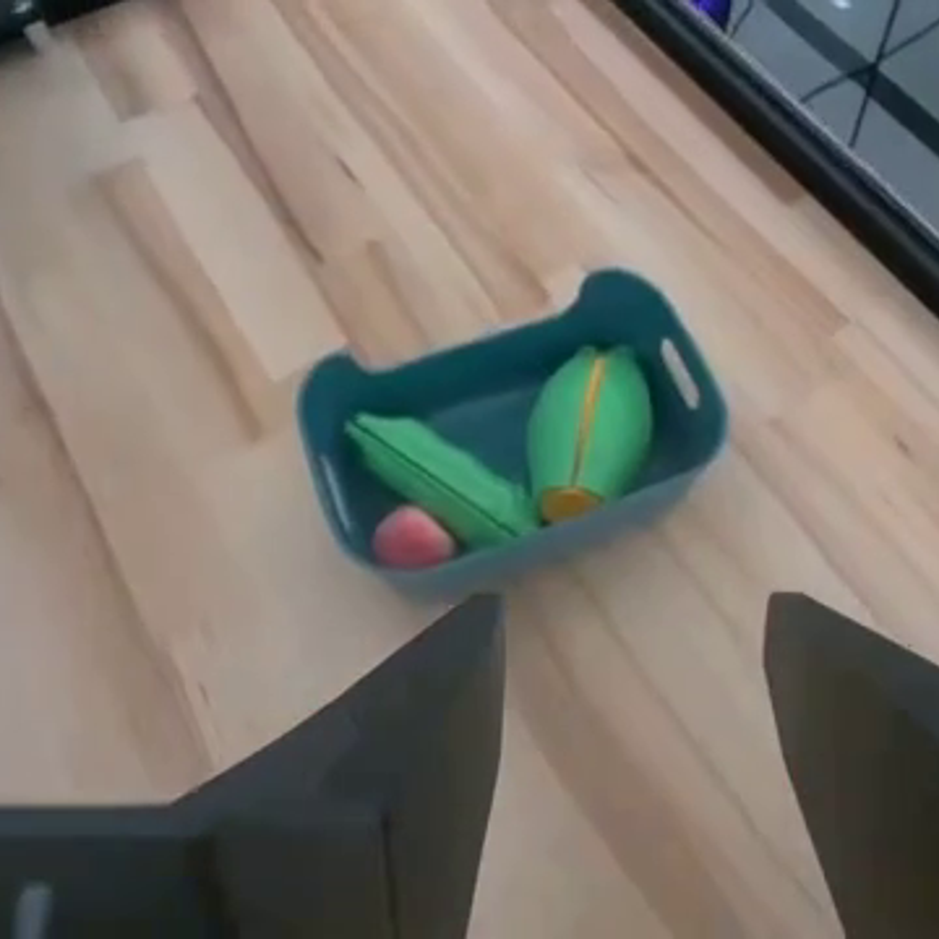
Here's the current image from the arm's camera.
Distance from the claw tips to the tub at (515, 431) is estimated at 0.281 m.
